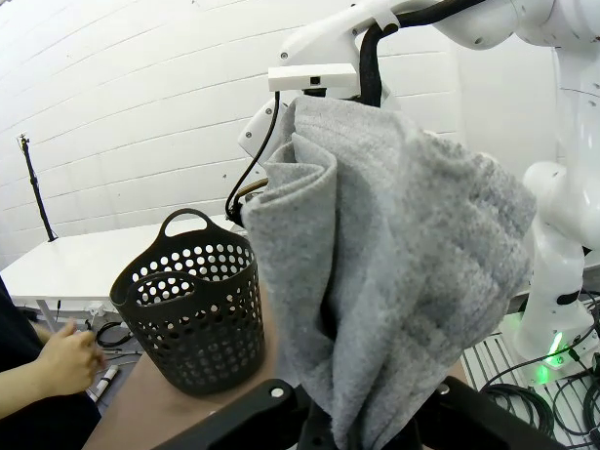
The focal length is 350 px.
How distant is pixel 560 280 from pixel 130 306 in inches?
28.38

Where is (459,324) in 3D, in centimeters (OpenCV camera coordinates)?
(3.3, 2.0, 6.5)

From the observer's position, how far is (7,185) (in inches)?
75.22

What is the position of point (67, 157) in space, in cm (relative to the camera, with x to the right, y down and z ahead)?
(-141.1, -41.2, 179.5)

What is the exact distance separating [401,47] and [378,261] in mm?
1746

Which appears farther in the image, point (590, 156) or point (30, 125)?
point (30, 125)

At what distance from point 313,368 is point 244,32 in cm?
172.1

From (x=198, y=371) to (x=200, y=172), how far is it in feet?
4.579

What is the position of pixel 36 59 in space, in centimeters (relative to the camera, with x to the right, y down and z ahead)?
(-161.8, -102.5, 155.5)

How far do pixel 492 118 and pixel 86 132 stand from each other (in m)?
2.198

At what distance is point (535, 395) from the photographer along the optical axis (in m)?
0.502

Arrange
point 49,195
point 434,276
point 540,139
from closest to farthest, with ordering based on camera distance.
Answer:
point 434,276 → point 540,139 → point 49,195

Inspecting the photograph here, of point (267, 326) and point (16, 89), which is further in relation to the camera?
point (16, 89)

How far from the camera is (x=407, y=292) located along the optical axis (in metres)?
0.063

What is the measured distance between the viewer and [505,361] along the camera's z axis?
0.625 metres

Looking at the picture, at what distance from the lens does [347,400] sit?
0.241 ft

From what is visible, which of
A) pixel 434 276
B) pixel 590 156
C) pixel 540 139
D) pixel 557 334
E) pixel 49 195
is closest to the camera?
pixel 434 276

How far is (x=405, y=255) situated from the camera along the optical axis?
0.201ft

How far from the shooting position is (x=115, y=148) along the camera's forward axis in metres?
1.745

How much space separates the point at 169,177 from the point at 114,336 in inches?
41.77

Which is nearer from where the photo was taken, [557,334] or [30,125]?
[557,334]

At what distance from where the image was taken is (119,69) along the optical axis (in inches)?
62.12

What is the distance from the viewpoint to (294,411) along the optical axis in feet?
0.294
